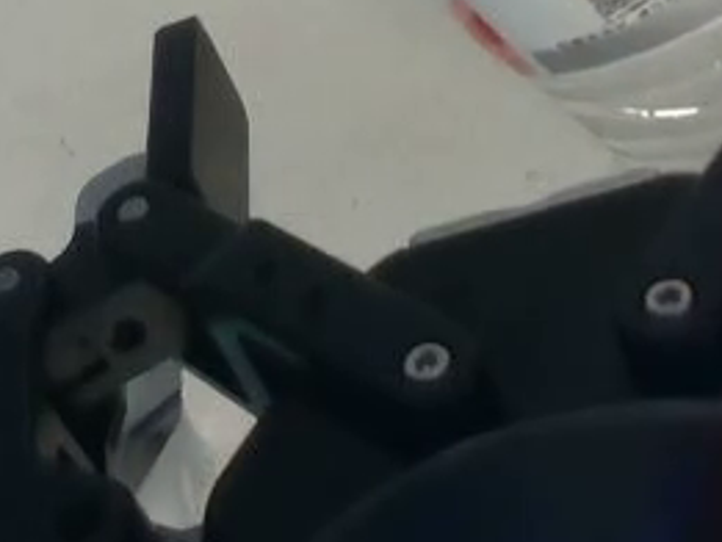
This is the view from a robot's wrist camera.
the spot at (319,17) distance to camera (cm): 36.6
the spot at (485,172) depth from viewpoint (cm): 47.6
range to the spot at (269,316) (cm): 15.3
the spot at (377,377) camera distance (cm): 14.2
